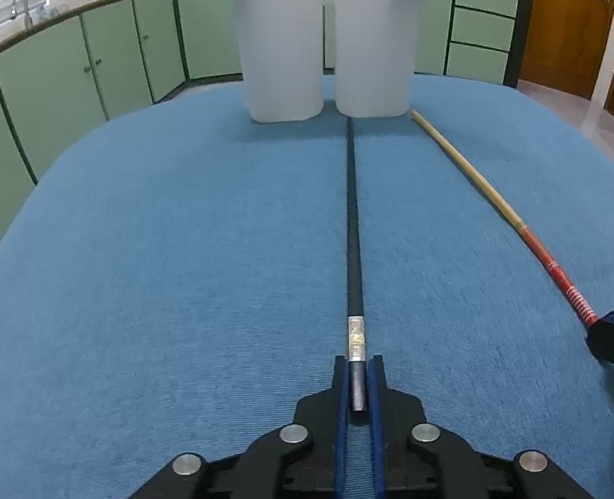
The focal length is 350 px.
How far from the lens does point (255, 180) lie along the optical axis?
0.220m

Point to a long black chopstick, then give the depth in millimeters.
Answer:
(353, 231), 174 millimeters

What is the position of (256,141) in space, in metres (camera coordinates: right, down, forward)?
(-0.041, -0.084, 0.260)

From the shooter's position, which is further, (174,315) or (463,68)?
(463,68)

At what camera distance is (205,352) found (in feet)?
0.443

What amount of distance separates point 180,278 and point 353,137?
0.164m

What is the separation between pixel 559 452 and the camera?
8.5 cm

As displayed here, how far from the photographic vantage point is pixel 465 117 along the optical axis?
0.280 metres

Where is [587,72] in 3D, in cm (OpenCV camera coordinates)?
(207.4, -146.1, 175.5)

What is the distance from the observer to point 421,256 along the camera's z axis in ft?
0.530

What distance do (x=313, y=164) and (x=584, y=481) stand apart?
22.9cm

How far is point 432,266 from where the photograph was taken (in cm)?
15.6

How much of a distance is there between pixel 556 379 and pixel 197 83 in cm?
246.0

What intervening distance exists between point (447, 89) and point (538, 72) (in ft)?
8.215

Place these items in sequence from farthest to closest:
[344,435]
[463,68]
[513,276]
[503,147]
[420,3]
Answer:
[463,68], [503,147], [420,3], [513,276], [344,435]

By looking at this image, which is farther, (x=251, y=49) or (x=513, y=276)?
(x=251, y=49)

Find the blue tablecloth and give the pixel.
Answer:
(159, 288)

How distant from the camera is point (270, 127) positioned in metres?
0.277

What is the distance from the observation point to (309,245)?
174 millimetres
